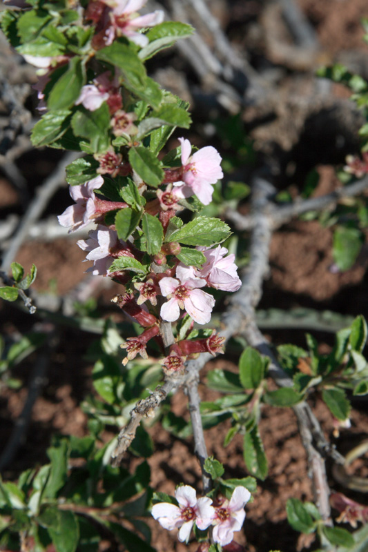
How far does the camera sit from the white flower seen at (184, 513)? Tell me briefly.
Answer:
Close to 0.160 m.
Guess how far the pale pink petal seen at (148, 19) is from the lens. Answer in a sentence.
Answer:
Its depth is about 0.140 m.
How far does the pink flower seen at (200, 170) lie from the point of view of this shot? Tell me briefly.
Answer:
0.153 m from the camera.
